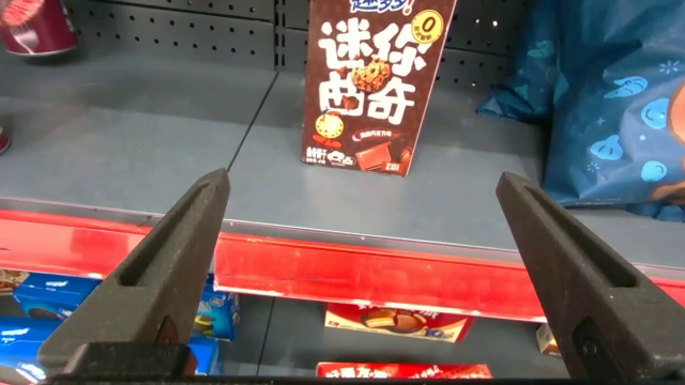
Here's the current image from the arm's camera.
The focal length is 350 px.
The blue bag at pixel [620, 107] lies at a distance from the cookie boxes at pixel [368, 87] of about 179 mm.
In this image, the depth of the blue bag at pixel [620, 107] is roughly 245 mm.
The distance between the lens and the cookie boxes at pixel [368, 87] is 243 mm.
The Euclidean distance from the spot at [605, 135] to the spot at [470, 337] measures 455 mm.
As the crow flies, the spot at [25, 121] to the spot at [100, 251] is 169 mm.
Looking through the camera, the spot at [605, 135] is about 247 mm away.
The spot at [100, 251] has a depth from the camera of 230 mm.
